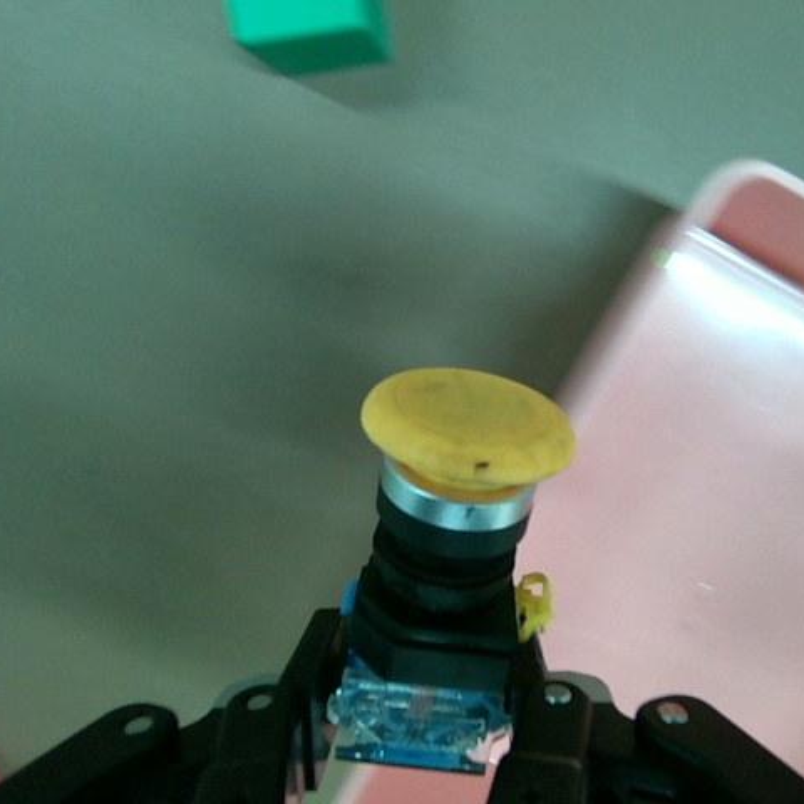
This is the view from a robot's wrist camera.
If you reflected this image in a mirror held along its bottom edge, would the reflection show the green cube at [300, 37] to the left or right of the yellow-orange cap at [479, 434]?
left
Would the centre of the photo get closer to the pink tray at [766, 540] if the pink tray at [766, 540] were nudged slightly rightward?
no
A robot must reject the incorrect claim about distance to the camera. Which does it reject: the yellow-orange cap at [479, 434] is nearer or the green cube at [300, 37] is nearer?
the green cube is nearer
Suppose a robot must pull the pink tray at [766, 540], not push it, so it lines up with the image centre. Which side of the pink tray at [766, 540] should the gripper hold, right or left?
left
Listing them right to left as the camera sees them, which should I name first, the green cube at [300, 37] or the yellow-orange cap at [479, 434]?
the yellow-orange cap
